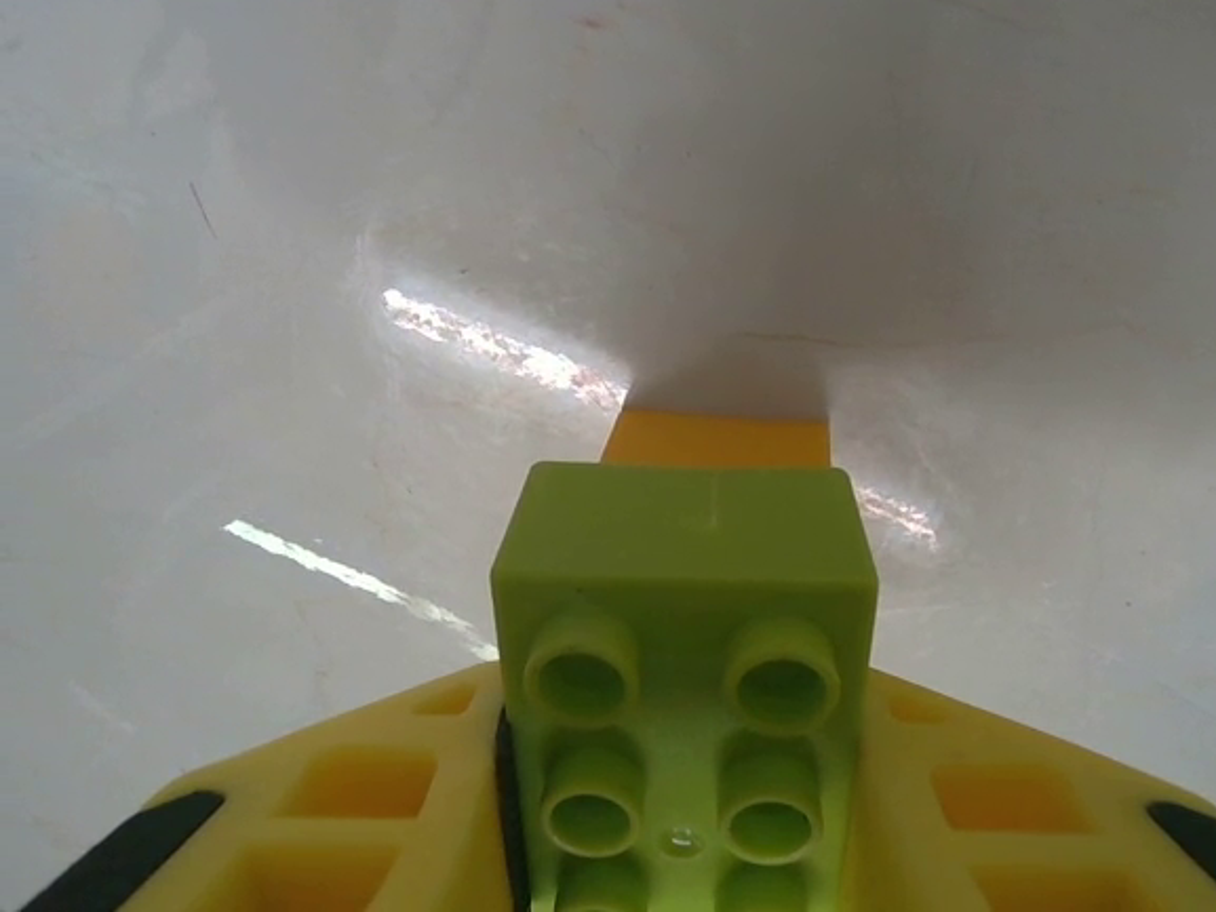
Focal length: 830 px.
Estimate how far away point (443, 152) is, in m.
0.111
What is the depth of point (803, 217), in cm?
10.8
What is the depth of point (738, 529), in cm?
7.2
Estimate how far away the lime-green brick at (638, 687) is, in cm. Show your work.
Real size ≈ 3.1 cm
Edges: (506, 687), (863, 687)
Apparent size = 863 − 506 = 357 px
Depth = focal length × real size / apparent size = 830 × 3.1 / 357 = 7.2 cm
